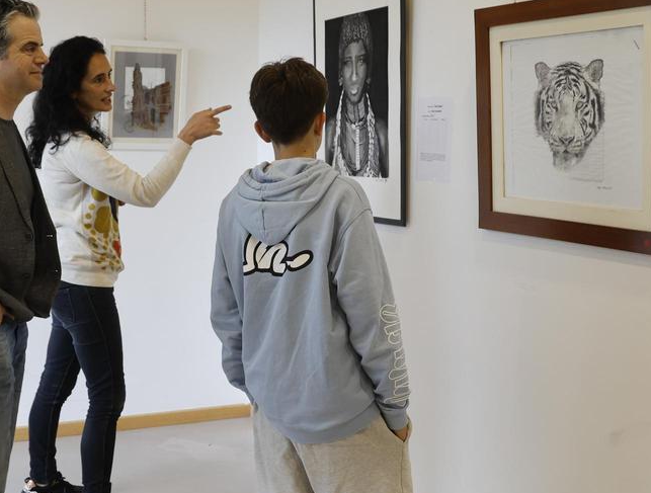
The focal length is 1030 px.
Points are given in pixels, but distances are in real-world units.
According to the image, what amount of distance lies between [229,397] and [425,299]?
5.80 feet

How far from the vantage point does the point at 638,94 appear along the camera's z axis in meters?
2.68

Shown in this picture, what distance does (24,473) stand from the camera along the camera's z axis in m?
4.17

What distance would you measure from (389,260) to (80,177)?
129 cm

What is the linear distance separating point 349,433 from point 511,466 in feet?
3.81

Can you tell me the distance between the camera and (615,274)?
112 inches

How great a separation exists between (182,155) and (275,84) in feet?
3.01

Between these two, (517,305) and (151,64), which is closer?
(517,305)

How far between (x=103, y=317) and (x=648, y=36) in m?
1.82

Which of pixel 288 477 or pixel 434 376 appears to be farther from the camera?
pixel 434 376

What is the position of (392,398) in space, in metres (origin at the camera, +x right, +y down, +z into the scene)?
(0.15, 0.33, 2.27)

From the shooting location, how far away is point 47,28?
181 inches

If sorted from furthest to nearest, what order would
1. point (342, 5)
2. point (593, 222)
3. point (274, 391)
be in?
point (342, 5)
point (593, 222)
point (274, 391)

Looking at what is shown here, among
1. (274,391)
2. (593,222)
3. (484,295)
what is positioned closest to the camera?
(274,391)

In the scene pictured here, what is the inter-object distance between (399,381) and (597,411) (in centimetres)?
87

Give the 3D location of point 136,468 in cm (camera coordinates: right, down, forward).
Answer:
(-81, 95, 429)

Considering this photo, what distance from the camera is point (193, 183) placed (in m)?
4.97

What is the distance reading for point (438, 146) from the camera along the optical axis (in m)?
3.59

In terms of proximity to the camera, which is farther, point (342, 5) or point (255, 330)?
point (342, 5)

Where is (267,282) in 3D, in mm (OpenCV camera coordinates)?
(-130, 82, 2301)

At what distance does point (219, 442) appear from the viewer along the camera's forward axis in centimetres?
471

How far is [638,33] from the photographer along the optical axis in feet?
8.75

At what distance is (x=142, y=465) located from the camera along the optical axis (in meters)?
4.34
